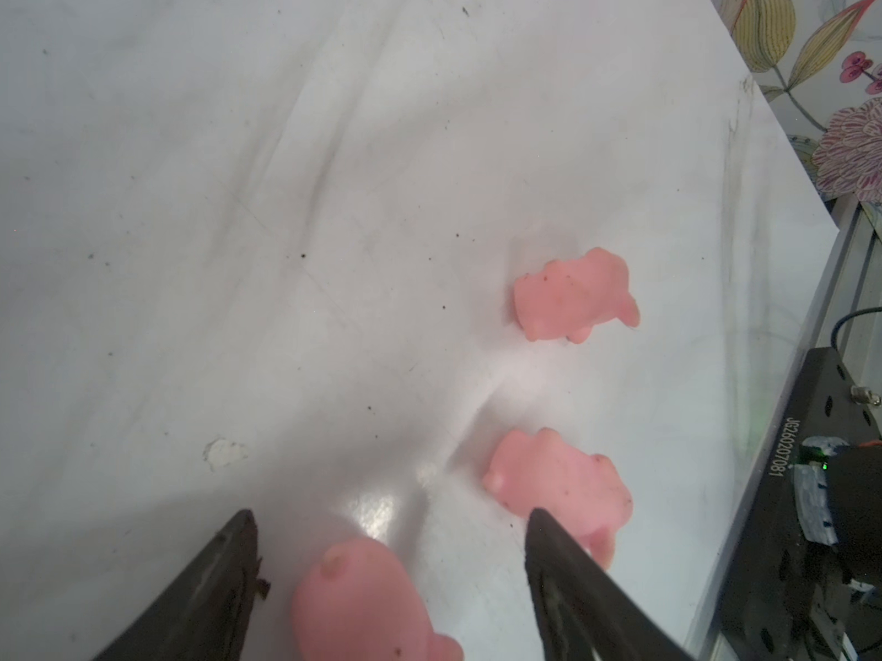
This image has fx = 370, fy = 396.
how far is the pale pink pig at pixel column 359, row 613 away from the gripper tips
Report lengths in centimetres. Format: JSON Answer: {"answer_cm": 1.7}
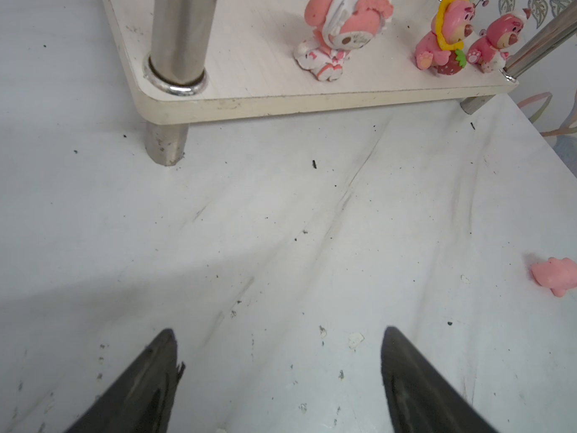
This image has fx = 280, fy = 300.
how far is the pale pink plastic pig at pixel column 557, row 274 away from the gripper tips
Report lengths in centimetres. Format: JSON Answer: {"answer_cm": 34.1}
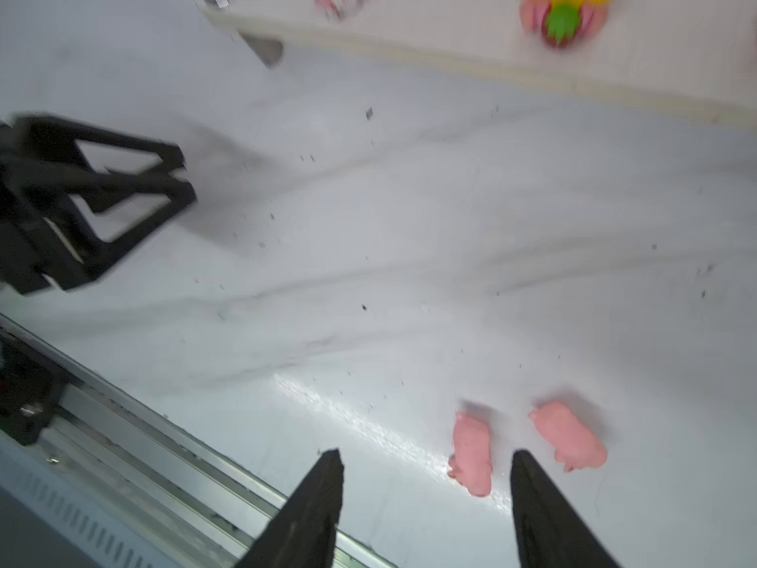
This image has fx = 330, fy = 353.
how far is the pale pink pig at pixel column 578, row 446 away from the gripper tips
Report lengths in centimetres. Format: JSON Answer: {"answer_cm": 15.8}
